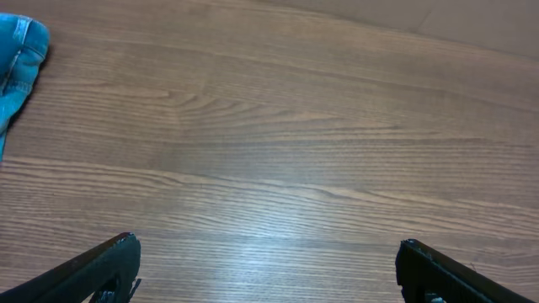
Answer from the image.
in-plane offset from the gripper's centerline to the cloth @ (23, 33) ... 0.298 meters to the left, then 0.057 meters up.
the cloth depth estimate ... 0.328 meters.
